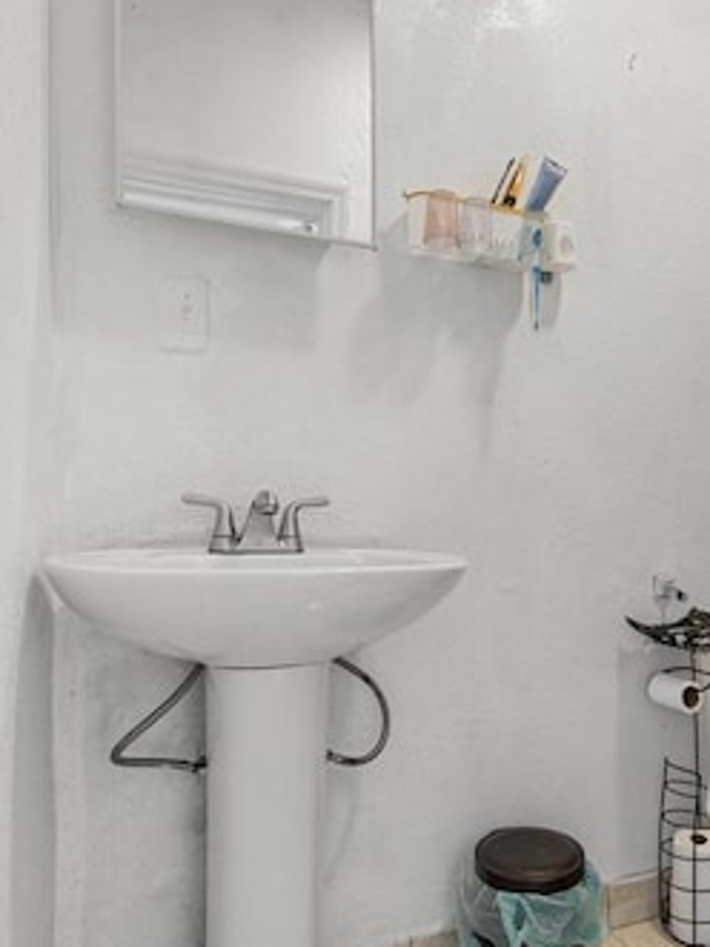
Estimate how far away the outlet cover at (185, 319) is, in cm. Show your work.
Endpoints: (186, 276), (184, 354)
Physical size ≈ 12.3 cm
Apparent size = sqrt((186 - 184)^2 + (354 - 276)^2) = 78 px
Focal length ≈ 790 px
Depth = focal length * physical size / apparent size = 790 * 12.3 / 78 = 124.6 cm
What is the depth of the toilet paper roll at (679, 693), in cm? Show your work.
Endpoints: (647, 693), (705, 693)
Physical size ≈ 11.6 cm
Apparent size = 705 - 647 = 58 px
Depth = focal length * physical size / apparent size = 790 * 11.6 / 58 = 158.0 cm
